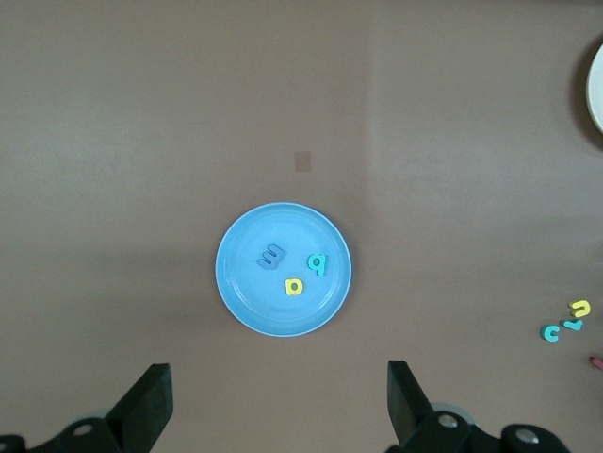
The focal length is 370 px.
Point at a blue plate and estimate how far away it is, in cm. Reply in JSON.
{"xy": [284, 263], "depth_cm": 54.9}
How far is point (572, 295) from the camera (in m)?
0.55
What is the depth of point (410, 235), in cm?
54.9
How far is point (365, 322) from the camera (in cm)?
55.9
